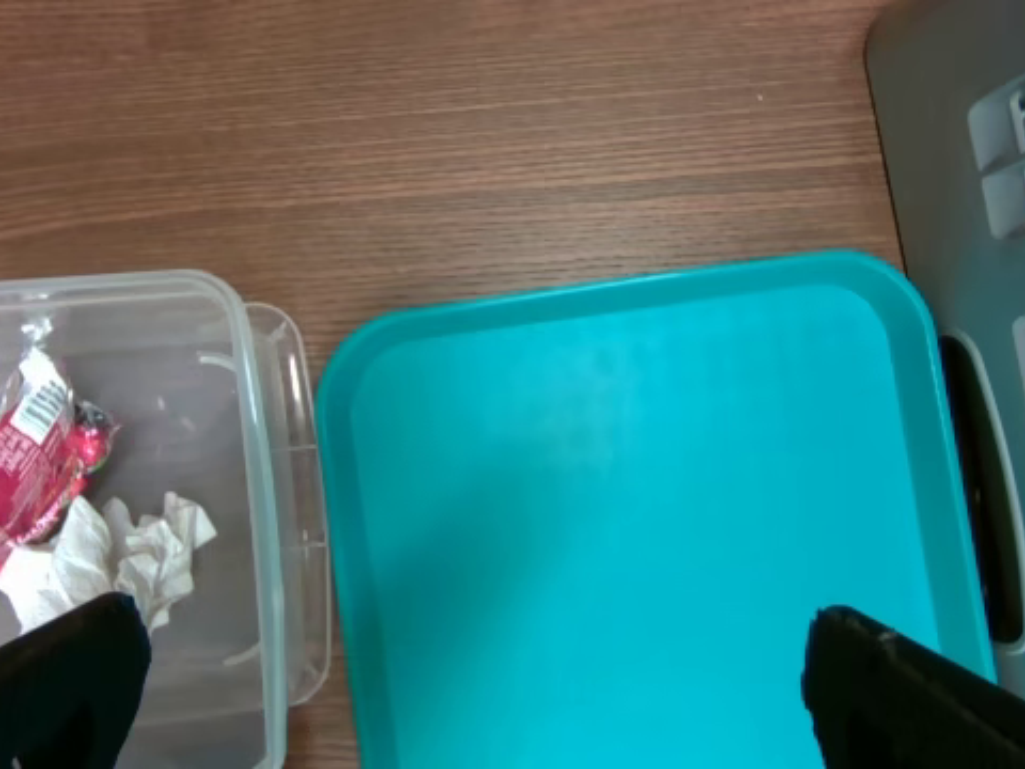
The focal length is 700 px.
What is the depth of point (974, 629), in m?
0.33
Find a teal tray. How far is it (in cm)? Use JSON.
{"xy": [639, 456], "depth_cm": 34.3}
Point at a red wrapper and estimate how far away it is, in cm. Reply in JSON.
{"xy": [3, 481], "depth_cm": 29.8}
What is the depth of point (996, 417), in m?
0.32
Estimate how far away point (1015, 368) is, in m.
0.30
